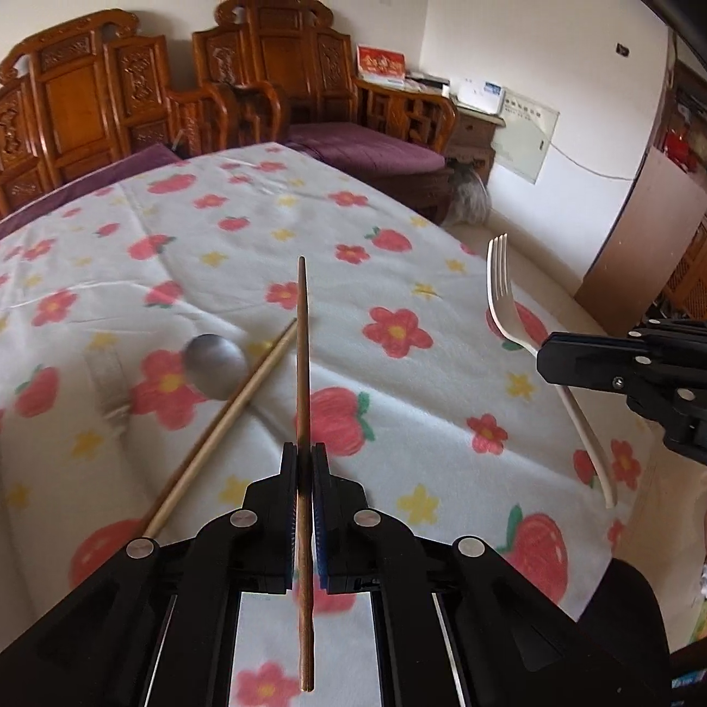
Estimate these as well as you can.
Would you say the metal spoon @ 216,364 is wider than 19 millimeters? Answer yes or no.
yes

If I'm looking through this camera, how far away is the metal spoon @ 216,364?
Its depth is about 221 millimeters.

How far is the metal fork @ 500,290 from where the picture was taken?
It's roughly 125 millimeters from the lens.

